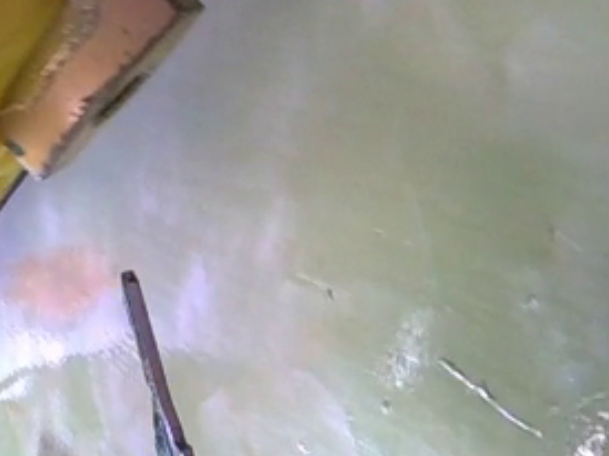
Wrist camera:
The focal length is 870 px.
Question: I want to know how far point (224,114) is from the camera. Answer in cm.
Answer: Around 15.4 centimetres.

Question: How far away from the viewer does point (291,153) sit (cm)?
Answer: Around 13.9 centimetres.

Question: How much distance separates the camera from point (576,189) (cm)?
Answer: Around 9.7 centimetres.

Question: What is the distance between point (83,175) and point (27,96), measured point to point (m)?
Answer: Around 0.113 metres.

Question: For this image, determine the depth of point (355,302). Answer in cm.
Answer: Around 12.8 centimetres.

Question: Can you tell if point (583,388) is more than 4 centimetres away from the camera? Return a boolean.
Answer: True

